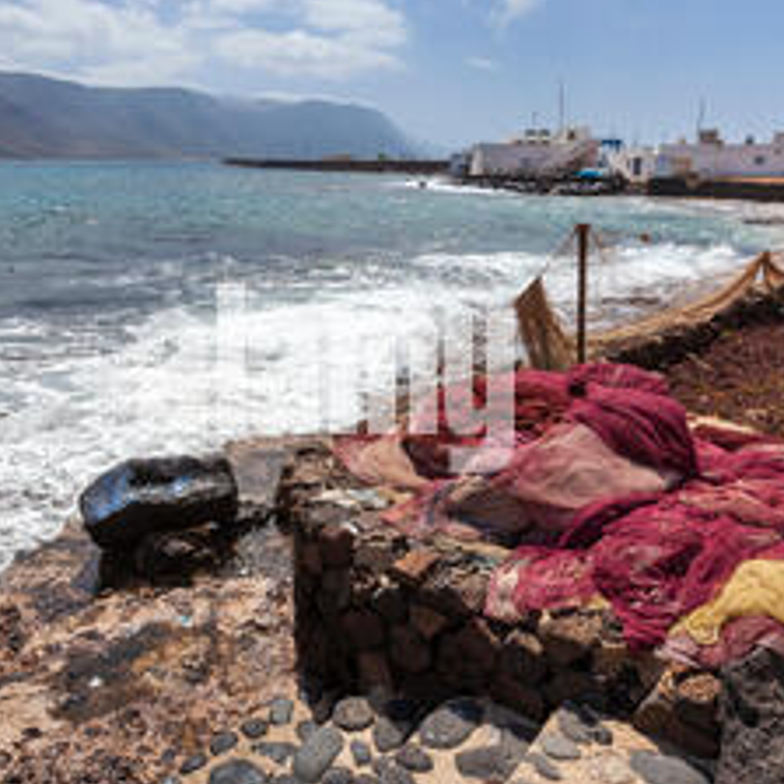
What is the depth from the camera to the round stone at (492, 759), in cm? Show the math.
Edges: (455, 763), (520, 757)
True size across the view ~ 27.2 cm
Apparent size = sqrt((520 - 455)**2 + (763 - 757)**2) = 65 px
Focal length ~ 730 px
Depth = focal length * true size / apparent size = 730 * 27.2 / 65 = 305.5 cm
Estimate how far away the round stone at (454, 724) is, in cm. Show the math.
Edges: (425, 746), (472, 702)
True size across the view ~ 29.0 cm
Apparent size = sqrt((472 - 425)**2 + (746 - 702)**2) = 64 px
Depth = focal length * true size / apparent size = 730 * 29.0 / 64 = 330.8 cm
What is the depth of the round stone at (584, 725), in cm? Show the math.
Edges: (557, 716), (612, 743)
True size across the view ~ 25.0 cm
Apparent size = sqrt((612 - 557)**2 + (743 - 716)**2) = 61 px
Depth = focal length * true size / apparent size = 730 * 25.0 / 61 = 299.2 cm
